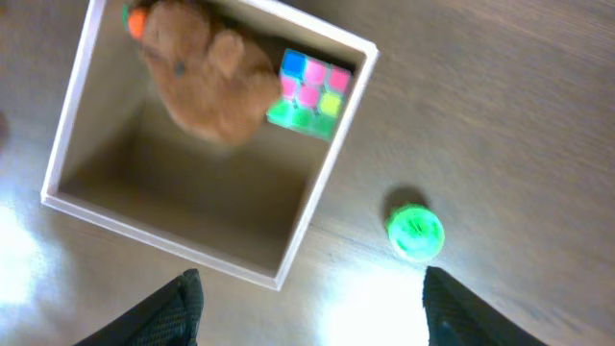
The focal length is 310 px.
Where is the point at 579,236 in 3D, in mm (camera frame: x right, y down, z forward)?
(299, 71, 336)

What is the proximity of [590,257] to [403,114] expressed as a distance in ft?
0.865

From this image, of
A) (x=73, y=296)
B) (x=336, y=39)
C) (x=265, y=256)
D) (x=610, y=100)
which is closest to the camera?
(x=336, y=39)

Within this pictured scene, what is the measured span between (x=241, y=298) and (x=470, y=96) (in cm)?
32.4

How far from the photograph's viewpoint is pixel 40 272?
13.54 inches

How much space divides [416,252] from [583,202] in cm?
19.3

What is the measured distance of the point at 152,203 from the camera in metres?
0.301

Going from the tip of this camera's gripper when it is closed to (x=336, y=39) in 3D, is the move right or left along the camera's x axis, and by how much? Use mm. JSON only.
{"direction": "right", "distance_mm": 22}

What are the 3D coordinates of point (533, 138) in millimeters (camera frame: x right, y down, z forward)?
(236, -34, 319)

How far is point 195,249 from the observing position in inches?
9.35

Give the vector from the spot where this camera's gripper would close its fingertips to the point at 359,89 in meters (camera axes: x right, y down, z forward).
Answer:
(0.039, -0.092, 0.122)

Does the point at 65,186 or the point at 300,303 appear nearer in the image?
the point at 65,186

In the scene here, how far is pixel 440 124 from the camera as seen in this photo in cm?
31.7

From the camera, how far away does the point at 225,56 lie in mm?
226

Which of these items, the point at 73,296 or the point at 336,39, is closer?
the point at 336,39

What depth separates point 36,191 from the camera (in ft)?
1.080

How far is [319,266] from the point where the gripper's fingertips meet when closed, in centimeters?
25.8

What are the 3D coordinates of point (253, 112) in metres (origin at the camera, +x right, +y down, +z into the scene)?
(-0.040, -0.046, 0.242)

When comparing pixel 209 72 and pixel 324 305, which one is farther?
pixel 324 305

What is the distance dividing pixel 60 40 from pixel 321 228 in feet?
1.062

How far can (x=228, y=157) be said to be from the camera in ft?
1.046

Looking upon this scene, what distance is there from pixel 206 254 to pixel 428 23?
0.292m

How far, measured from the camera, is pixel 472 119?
31.6 cm

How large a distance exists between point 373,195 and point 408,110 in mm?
95

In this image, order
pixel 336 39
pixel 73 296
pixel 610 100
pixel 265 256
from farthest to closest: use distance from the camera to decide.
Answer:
pixel 73 296 > pixel 610 100 > pixel 265 256 > pixel 336 39

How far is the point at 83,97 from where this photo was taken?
0.722ft

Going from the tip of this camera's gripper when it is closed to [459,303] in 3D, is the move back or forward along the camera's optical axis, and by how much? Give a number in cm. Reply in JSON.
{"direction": "back", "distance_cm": 2.4}
